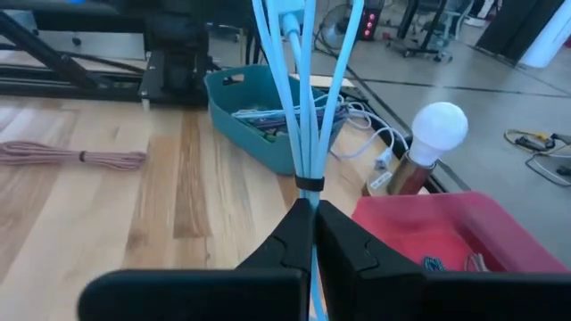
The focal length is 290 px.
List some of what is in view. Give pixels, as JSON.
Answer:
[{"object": "black tie", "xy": [308, 184]}]

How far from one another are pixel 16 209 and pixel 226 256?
220 mm

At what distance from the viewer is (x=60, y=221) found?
295 mm

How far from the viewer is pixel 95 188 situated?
1.102ft

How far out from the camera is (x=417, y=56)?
460.0 cm

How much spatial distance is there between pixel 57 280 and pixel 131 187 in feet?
0.398

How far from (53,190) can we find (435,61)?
529.9cm

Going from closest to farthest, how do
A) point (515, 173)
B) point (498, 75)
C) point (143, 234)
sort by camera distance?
point (143, 234), point (515, 173), point (498, 75)

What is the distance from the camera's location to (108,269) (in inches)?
10.49

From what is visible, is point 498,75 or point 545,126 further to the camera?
point 498,75

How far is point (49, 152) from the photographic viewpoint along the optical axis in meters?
0.347

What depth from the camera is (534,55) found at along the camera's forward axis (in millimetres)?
4632

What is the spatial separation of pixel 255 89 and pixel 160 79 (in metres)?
0.164

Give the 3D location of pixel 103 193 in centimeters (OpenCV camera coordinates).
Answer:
(-21.0, 3.6, 33.2)

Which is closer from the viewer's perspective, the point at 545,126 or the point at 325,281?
the point at 325,281

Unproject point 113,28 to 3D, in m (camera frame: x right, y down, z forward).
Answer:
(-0.404, -0.313, 0.677)

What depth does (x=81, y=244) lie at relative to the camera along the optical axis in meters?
0.280

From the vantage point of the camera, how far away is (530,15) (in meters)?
4.543
